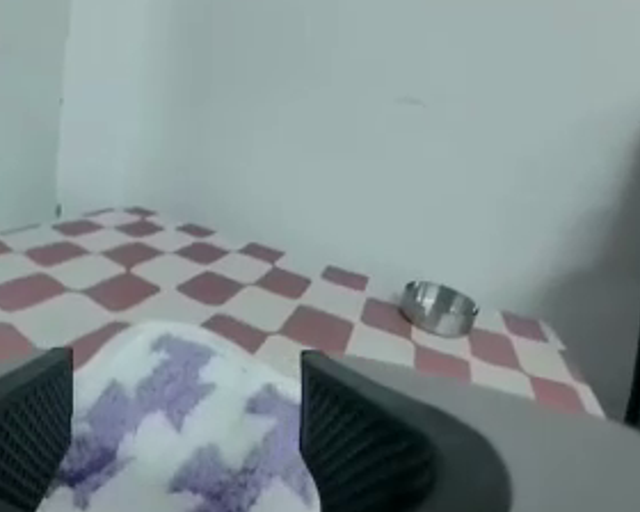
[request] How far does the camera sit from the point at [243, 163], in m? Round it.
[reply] ~0.63 meters
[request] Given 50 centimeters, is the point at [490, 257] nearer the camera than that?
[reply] No
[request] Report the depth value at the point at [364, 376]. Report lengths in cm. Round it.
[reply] ~9 centimeters
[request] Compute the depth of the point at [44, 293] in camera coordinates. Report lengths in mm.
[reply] ~293 millimeters
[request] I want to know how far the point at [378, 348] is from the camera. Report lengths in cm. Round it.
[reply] ~40 centimeters
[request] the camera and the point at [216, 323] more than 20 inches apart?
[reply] No
